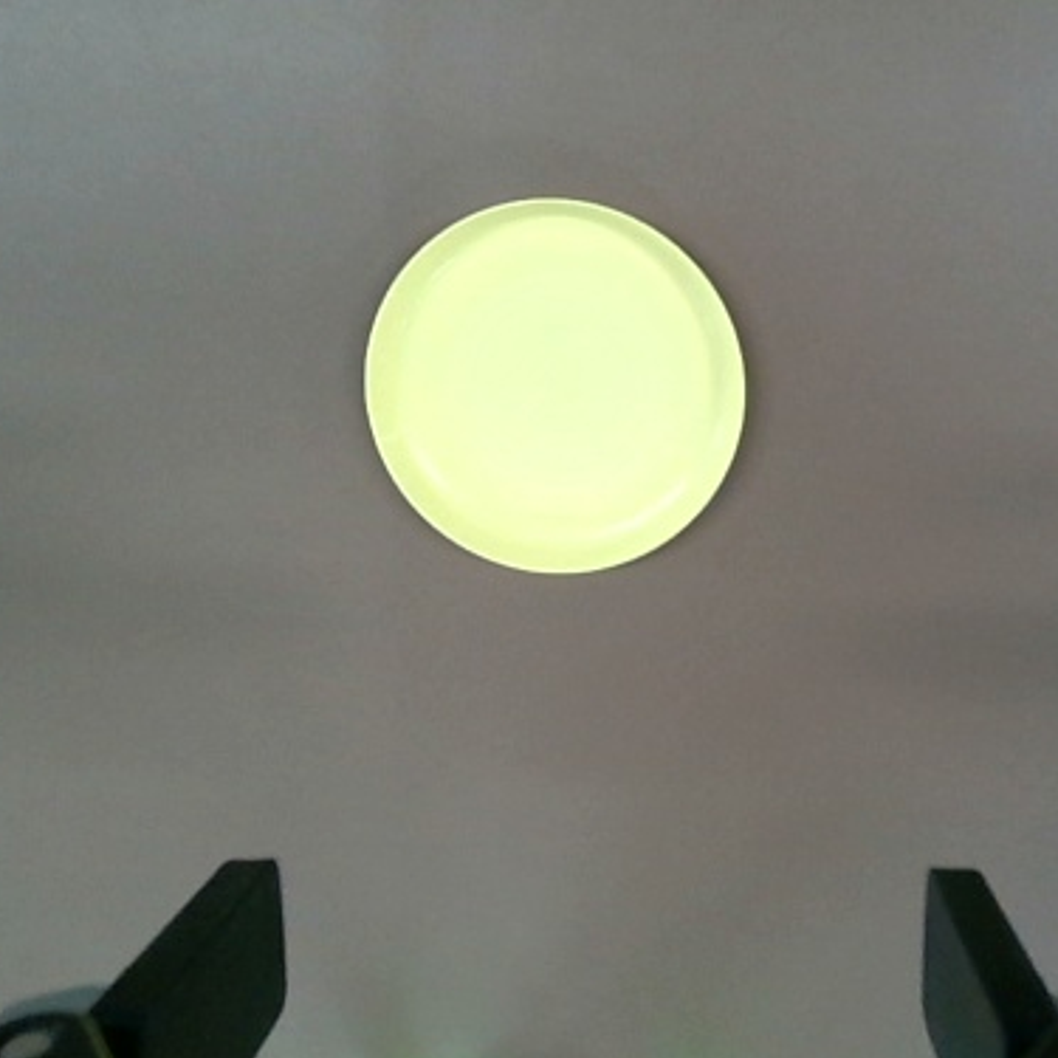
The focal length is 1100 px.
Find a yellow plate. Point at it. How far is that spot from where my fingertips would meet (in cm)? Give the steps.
Where the fingertips would meet: pixel (615, 895), depth ≈ 16.4 cm
Yellow plate: pixel (557, 385), depth ≈ 54.4 cm
Forward = object depth - fingertip depth = 54.4 - 16.4 = 38.0 cm
Right of the fingertips ≈ -5.4 cm
Down from the fingertips ≈ -11.6 cm
Straight-line distance = √(forward² + right² + down²) = √(38.0² + (-5.4)² + (-11.6)²) = 40.1 cm
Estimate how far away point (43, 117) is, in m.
0.52
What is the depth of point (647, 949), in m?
0.63
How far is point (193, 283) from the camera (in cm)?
53.5
